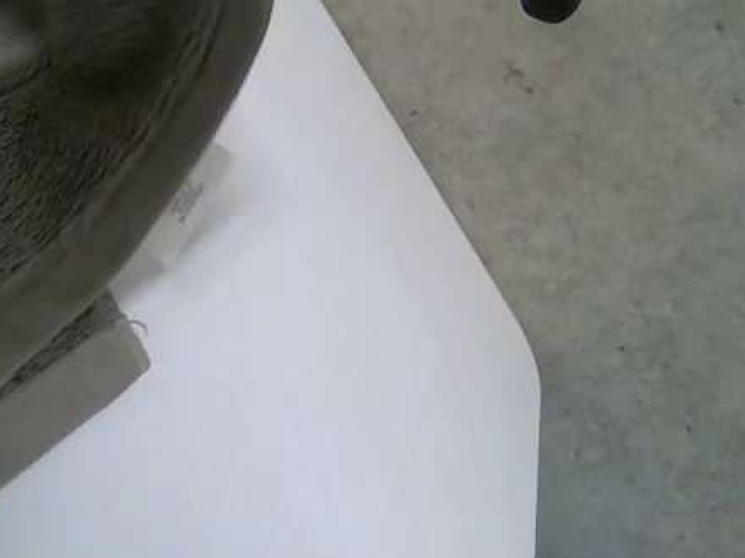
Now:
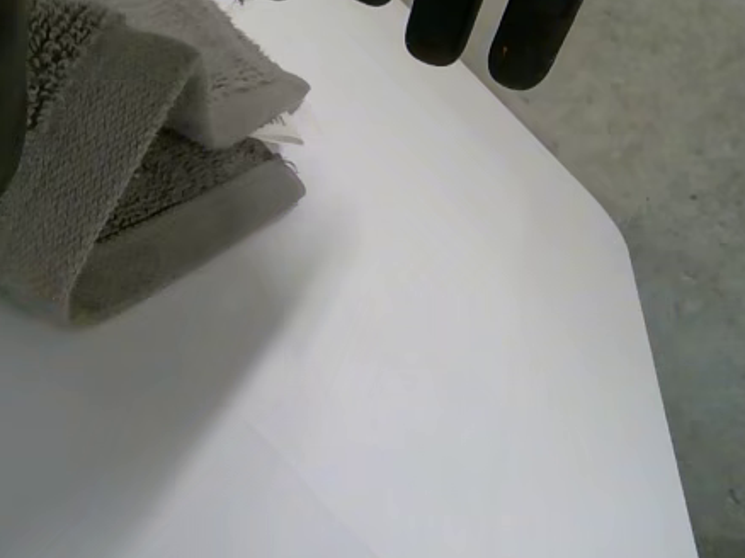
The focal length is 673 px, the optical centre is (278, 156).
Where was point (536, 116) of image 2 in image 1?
[478, 225]
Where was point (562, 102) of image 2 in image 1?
[508, 218]
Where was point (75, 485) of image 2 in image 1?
out of view
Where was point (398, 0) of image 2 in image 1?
[357, 69]
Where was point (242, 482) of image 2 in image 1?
out of view
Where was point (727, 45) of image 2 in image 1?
[693, 202]
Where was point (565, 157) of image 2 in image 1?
[498, 274]
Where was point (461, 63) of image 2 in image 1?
[411, 152]
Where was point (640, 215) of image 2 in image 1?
[562, 352]
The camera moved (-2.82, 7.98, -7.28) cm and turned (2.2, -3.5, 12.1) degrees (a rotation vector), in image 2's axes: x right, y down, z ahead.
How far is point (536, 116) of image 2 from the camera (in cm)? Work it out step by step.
Match in image 1: (478, 225)
Lens distortion: small
Without the rotation = (478, 225) rotated by (-2.2, 3.5, -12.1) degrees = (537, 204)
Shift in y = 204 - 116 = 88 px
Pixels from centre = 204 - 156 = 48 px
Depth = (focal length · move down - pixels from centre · move ahead) / shift = (673 · 7.98 - 48 · (-7.28)) / 88 = (5370.54 - (-349.44)) / 88 = 5719.98 / 88 = 65.0 cm
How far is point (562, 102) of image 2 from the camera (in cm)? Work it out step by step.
Match in image 1: (508, 218)
Lens distortion: small
Without the rotation = (508, 218) rotated by (-2.2, 3.5, -12.1) degrees = (566, 190)
Shift in y = 190 - 102 = 88 px
Pixels from centre = 190 - 156 = 34 px
Depth = (focal length · move down - pixels from centre · move ahead) / shift = (673 · 7.98 - 34 · (-7.28)) / 88 = (5370.54 - (-247.52)) / 88 = 5618.06 / 88 = 63.8 cm
